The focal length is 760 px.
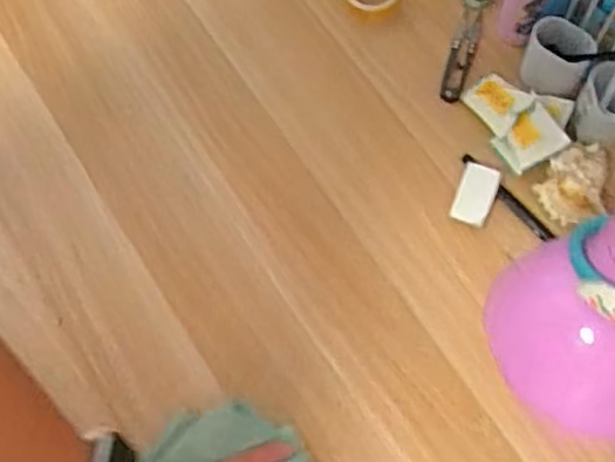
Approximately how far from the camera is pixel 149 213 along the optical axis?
2.043 ft

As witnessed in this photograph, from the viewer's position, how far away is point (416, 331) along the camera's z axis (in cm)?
58.2

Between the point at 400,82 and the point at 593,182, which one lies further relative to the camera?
the point at 400,82

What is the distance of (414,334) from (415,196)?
4.44 inches

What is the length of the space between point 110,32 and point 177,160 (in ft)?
0.473

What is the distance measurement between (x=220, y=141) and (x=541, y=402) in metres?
0.358

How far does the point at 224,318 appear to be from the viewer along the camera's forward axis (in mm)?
599

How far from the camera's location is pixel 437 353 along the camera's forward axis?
0.574 meters

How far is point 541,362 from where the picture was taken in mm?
387

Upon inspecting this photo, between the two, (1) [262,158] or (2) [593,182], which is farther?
(1) [262,158]

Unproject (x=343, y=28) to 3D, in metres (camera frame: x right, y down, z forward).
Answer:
(0.033, -0.181, 0.669)

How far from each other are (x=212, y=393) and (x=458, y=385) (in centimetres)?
18.6

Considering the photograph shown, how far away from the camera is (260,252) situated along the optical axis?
612mm

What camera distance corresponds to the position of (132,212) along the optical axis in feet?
2.042

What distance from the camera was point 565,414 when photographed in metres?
0.385

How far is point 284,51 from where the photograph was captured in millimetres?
664

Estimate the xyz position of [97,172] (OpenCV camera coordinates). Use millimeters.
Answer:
(-172, -48, 637)

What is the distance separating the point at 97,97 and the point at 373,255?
27.7 centimetres

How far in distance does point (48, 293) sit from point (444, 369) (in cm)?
31.1

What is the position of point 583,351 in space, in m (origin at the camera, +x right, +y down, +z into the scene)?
(0.143, 0.062, 0.382)
